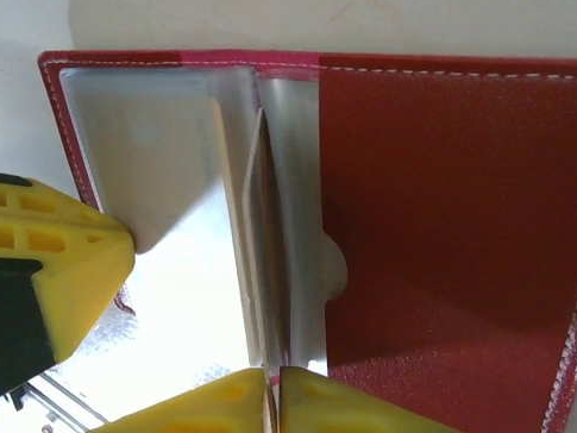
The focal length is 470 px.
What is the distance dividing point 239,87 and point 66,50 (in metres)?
0.07

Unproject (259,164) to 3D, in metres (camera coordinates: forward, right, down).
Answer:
(0.103, -0.006, -0.011)

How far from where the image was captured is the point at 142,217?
5.63 inches

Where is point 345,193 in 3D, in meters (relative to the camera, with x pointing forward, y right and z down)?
(0.108, 0.013, -0.005)

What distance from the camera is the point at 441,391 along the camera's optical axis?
0.12m

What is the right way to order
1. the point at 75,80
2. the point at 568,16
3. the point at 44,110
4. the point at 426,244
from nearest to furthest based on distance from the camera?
the point at 568,16
the point at 426,244
the point at 75,80
the point at 44,110

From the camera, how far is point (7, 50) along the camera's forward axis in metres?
0.16

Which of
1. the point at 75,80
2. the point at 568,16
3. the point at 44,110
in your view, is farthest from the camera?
the point at 44,110

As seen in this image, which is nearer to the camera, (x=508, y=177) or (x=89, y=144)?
(x=508, y=177)

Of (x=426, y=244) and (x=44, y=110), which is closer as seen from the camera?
(x=426, y=244)

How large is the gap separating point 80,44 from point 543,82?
0.13 meters

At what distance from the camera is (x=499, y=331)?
101mm

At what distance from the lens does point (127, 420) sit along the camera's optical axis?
6.8 centimetres

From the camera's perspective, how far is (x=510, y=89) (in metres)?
0.08

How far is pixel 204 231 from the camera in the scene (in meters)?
0.13

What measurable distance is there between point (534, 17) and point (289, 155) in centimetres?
5.5

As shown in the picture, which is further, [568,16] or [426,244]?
[426,244]

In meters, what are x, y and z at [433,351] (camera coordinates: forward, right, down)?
(0.112, 0.035, 0.032)

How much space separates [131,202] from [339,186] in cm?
6.9

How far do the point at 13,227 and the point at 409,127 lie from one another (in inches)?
4.20

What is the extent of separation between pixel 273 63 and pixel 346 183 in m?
0.03

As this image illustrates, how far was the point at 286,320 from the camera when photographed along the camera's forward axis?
12.4 centimetres

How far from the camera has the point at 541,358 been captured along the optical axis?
0.10m
